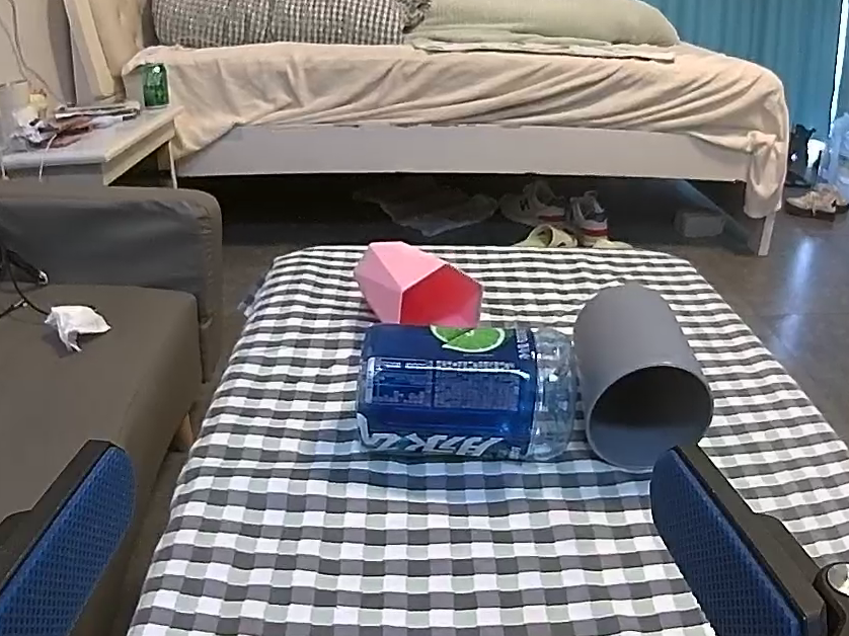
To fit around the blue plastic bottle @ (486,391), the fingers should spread 6.7 centimeters.
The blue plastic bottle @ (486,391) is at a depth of 30.0 centimeters.
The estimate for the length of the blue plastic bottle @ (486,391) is 11.3 centimeters.
